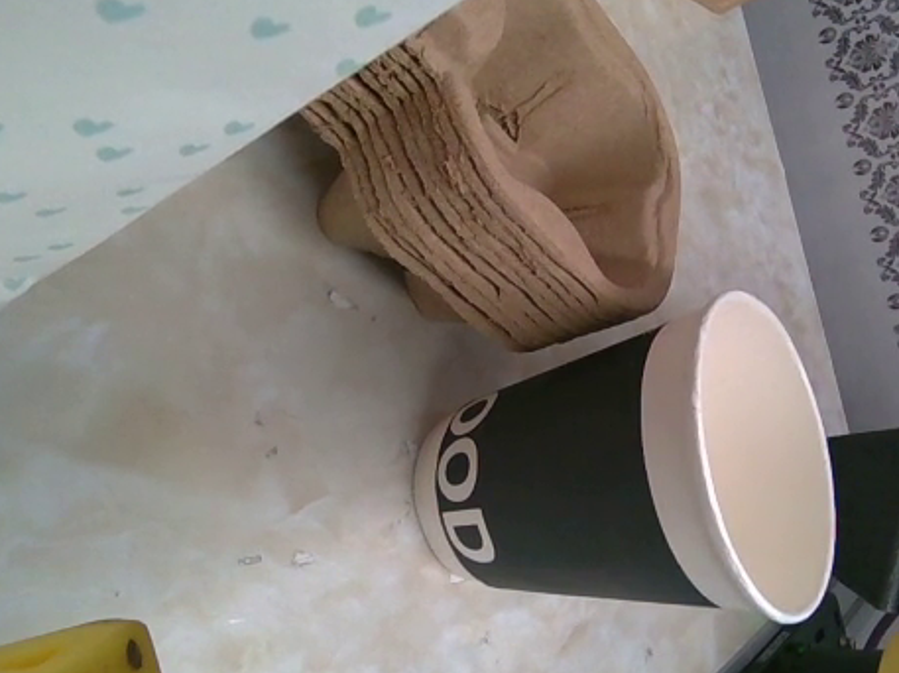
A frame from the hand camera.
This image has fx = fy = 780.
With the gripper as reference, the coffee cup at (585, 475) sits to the right.
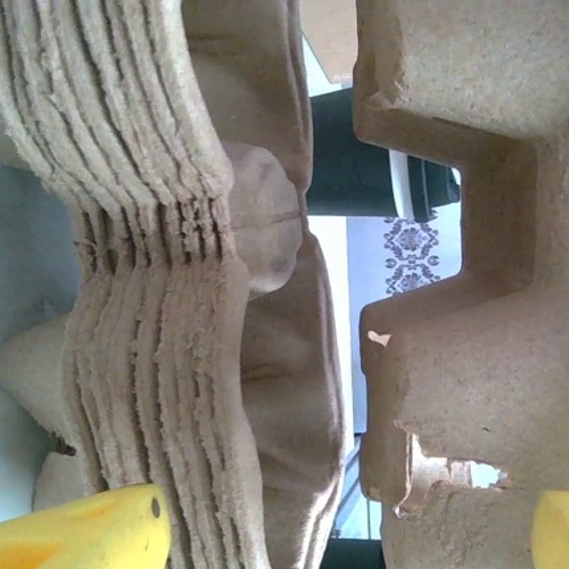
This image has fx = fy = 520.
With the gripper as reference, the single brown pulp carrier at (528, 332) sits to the right.
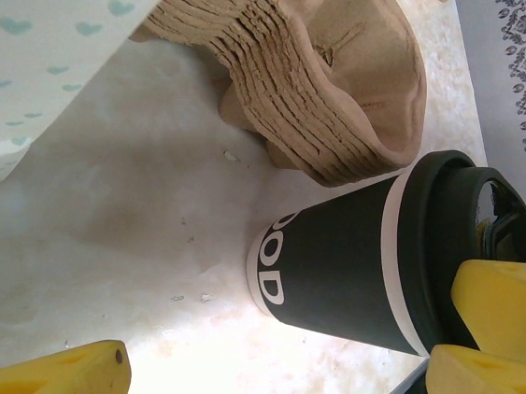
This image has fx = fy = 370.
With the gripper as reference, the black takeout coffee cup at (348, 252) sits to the right.
